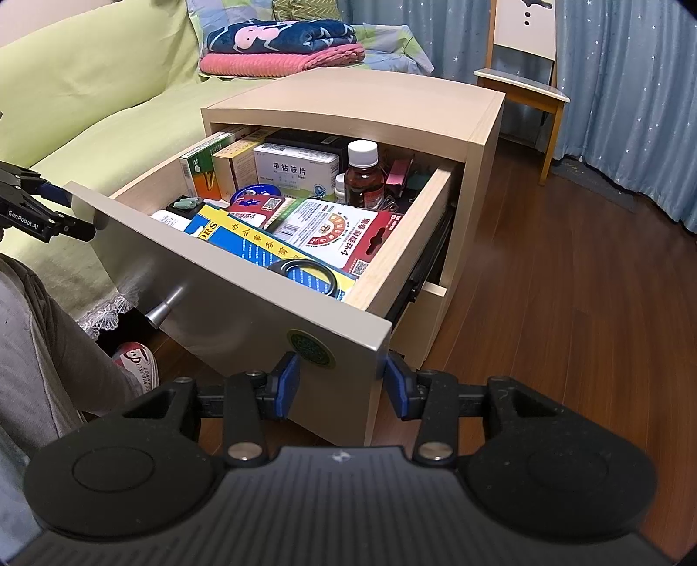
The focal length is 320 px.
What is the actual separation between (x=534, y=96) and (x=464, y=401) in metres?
1.454

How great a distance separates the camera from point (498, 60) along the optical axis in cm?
126.4

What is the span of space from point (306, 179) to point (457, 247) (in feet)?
0.662

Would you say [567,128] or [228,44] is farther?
[567,128]

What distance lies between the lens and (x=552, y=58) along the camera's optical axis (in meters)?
1.073

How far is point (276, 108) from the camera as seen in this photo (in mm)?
375

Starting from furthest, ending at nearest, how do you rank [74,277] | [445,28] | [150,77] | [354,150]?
[445,28] > [150,77] > [74,277] > [354,150]

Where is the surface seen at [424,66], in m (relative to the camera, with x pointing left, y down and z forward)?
(-0.360, -1.086, 1.332)

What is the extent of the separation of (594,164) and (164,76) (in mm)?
2110

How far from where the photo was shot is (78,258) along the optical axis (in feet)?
1.367

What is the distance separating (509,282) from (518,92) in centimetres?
87.5

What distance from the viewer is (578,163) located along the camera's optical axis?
1454 mm

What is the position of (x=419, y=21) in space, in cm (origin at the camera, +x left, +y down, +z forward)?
(-36.2, -141.0, 129.6)

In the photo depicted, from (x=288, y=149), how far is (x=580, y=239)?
3.586ft

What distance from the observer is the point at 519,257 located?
35.48 inches

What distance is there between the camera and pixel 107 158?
1.555 ft

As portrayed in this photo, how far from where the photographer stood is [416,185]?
356 mm

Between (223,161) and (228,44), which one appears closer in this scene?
(223,161)

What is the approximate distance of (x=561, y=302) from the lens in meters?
0.778

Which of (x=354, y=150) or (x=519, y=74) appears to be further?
(x=519, y=74)

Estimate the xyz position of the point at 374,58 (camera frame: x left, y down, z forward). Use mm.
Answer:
(-100, -963, 1143)

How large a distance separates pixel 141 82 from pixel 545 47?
68.25 inches

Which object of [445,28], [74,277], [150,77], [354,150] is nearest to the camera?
[354,150]
